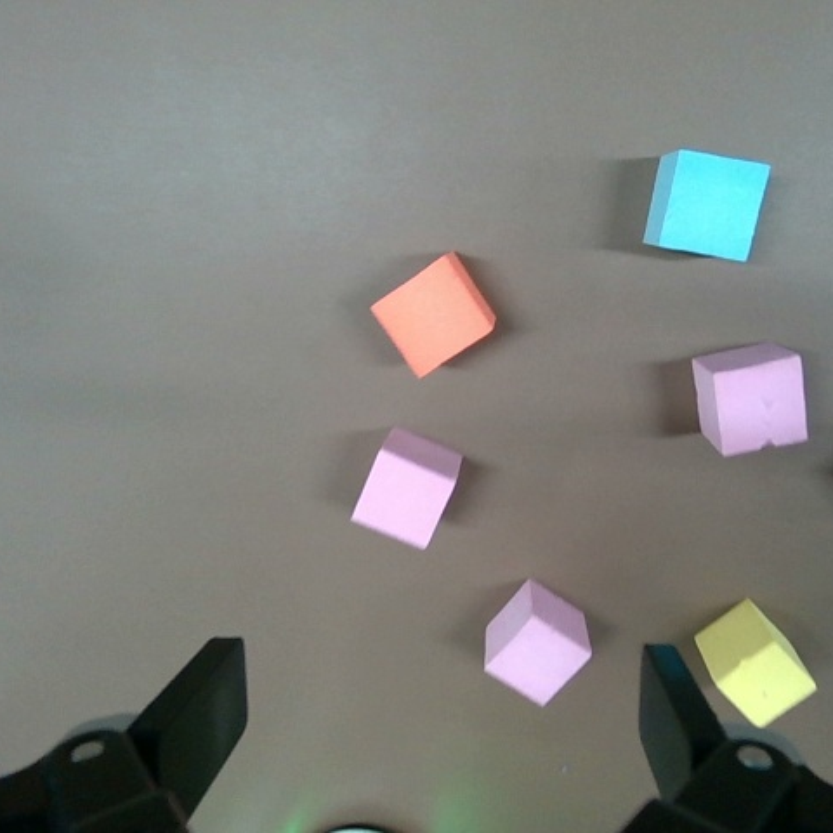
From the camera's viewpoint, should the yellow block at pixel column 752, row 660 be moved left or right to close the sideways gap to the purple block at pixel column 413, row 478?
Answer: left
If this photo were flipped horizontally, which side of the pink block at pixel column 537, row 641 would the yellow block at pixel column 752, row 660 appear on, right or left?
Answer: left
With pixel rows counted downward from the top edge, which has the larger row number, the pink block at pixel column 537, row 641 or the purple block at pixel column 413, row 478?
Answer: the pink block
